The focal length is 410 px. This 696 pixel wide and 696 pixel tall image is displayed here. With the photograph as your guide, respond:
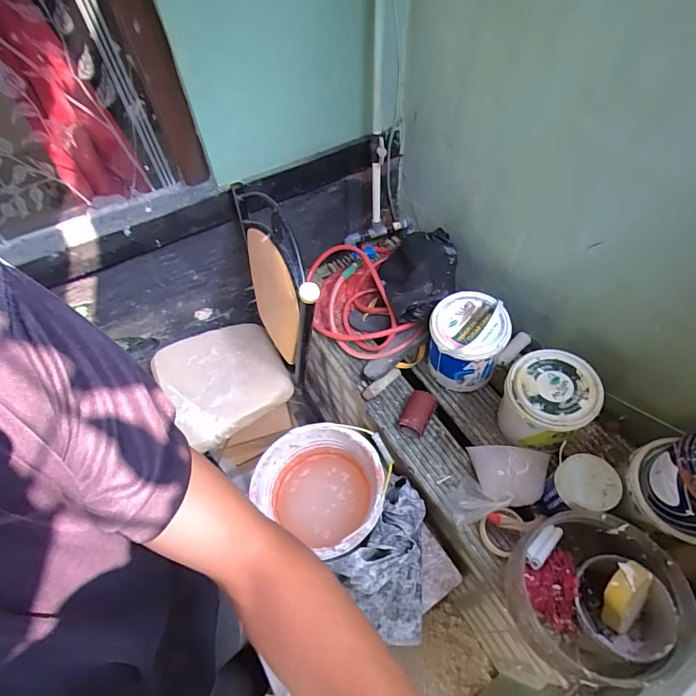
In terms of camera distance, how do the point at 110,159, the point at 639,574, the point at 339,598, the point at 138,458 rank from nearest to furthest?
the point at 138,458 < the point at 339,598 < the point at 639,574 < the point at 110,159

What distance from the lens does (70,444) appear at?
0.717 ft

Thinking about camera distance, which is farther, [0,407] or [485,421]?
[485,421]

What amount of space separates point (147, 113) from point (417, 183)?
0.714 meters

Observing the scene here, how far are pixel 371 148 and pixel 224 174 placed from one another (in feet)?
1.627

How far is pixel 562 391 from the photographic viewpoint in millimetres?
844

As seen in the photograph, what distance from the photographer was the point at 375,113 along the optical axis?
100.7 cm

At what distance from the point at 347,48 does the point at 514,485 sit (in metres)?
0.910

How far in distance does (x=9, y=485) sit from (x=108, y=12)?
83.6 cm

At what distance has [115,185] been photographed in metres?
0.954

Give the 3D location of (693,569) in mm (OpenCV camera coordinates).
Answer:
(693, 444, 818)

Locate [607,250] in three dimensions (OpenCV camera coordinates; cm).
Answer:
(50.4, -19.0, 79.3)

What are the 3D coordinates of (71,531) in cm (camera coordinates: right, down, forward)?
(-15.2, 10.1, 22.4)

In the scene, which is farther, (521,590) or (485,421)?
(485,421)

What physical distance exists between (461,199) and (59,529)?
3.678 feet

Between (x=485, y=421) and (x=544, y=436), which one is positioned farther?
(x=485, y=421)

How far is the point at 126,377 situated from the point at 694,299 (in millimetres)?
870

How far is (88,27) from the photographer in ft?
2.285

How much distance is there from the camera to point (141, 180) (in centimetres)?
93.7

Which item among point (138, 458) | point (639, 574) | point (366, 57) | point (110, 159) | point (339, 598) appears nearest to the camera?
point (138, 458)

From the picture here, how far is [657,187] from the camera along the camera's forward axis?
0.662 meters

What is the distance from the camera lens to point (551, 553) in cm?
74.2

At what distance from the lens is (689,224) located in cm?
63.9
